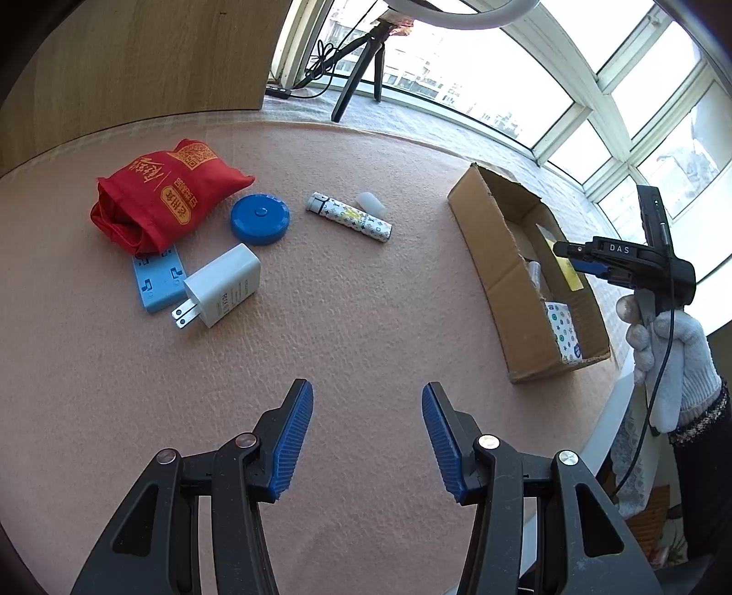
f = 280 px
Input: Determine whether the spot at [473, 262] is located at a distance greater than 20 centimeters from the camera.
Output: Yep
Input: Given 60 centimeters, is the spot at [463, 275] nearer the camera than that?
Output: Yep
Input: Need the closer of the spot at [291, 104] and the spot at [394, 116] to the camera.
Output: The spot at [291, 104]
